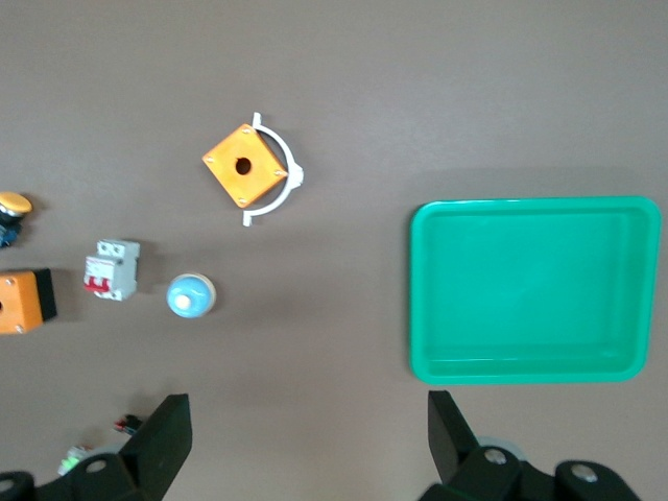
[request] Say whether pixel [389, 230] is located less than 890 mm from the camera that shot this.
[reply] Yep.
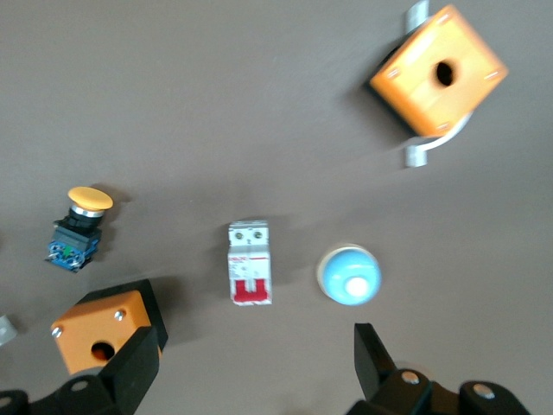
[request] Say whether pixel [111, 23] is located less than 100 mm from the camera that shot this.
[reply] Nope.
